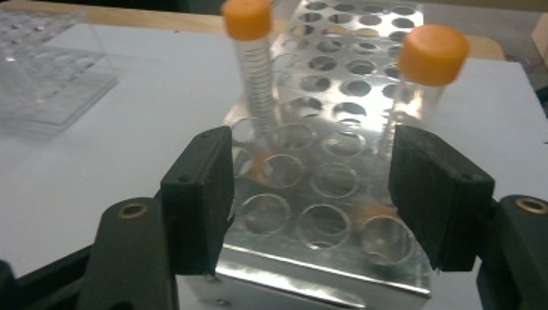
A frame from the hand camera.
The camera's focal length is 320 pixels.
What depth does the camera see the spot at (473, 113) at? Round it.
Approximately 0.27 meters.
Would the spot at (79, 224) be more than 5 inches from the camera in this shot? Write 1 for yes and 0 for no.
1
